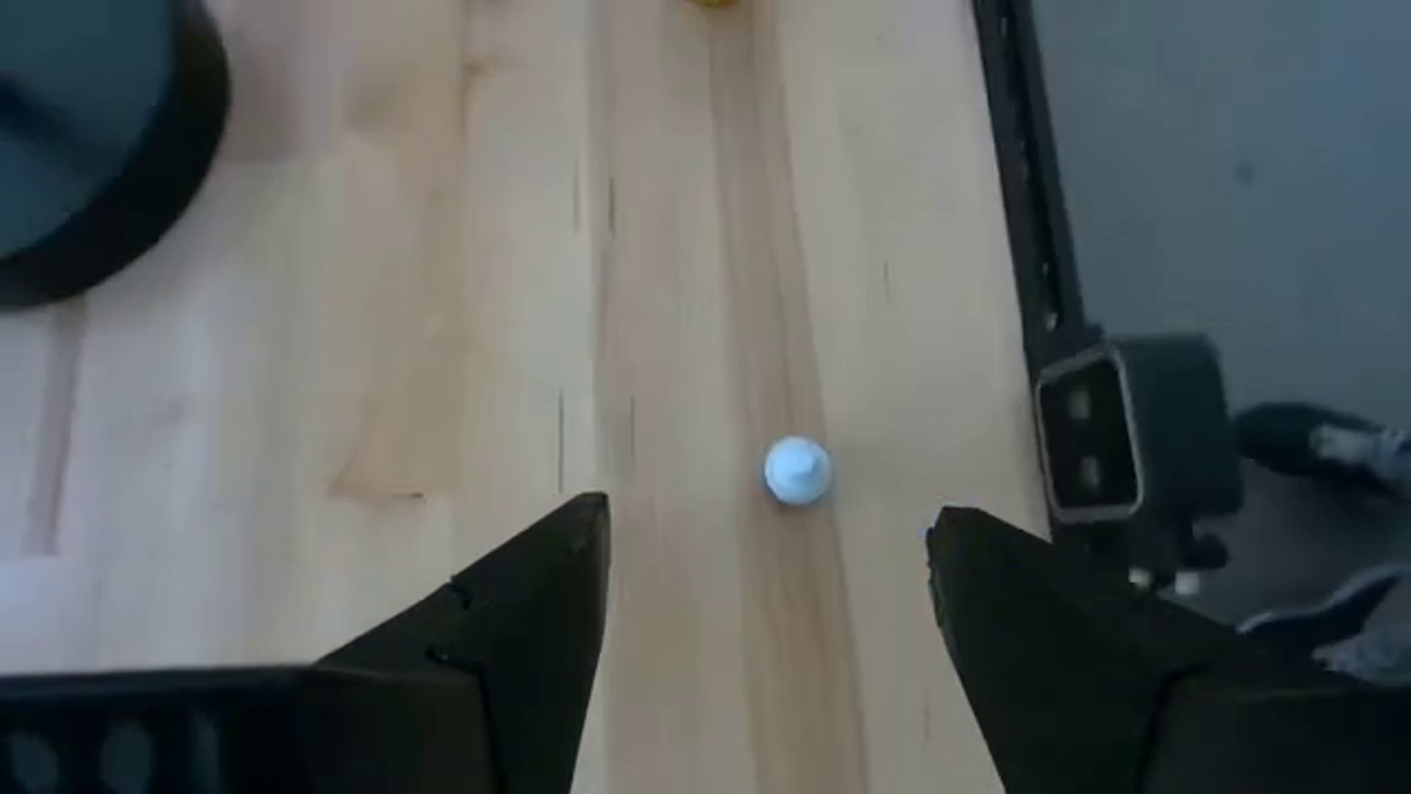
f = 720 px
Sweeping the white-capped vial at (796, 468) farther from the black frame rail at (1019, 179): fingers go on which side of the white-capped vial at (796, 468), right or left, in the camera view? right
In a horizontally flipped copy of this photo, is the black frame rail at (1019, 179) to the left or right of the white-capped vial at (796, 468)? left
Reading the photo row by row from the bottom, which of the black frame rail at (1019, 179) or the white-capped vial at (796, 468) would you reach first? the white-capped vial
